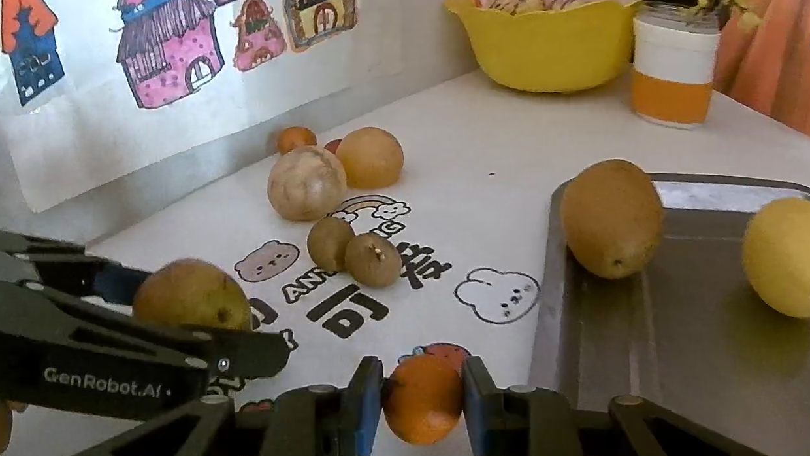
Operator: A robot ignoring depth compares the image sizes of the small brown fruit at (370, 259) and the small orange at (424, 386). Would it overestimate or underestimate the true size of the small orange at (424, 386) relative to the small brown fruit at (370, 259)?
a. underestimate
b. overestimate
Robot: b. overestimate
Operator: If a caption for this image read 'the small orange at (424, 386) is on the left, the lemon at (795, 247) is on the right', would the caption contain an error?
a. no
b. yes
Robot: a. no
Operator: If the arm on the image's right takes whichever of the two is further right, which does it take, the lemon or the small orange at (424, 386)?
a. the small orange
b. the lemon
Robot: b. the lemon
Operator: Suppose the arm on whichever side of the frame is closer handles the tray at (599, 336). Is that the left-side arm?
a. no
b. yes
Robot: a. no
